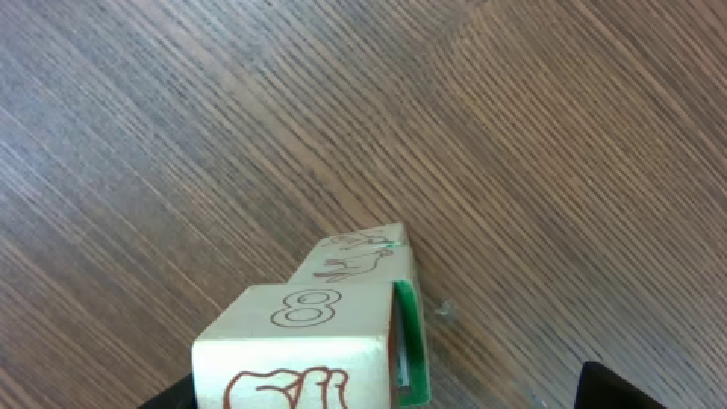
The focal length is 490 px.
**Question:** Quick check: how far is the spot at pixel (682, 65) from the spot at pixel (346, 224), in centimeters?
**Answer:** 12.0

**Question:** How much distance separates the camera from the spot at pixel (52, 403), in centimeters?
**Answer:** 18.6

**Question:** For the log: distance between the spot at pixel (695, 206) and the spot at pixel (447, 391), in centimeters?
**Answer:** 10.6

